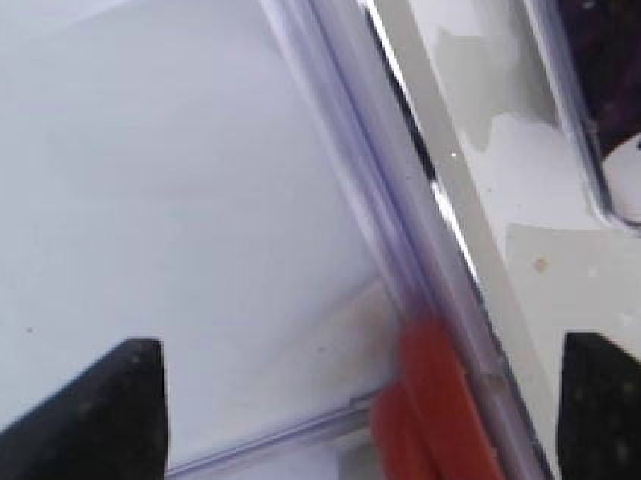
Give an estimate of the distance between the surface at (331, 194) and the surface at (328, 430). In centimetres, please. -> 7.5
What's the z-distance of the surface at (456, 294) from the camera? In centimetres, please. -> 20.5
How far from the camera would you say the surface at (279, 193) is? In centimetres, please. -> 19.7
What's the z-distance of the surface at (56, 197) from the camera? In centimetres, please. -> 20.0
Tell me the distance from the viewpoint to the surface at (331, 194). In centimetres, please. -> 19.7
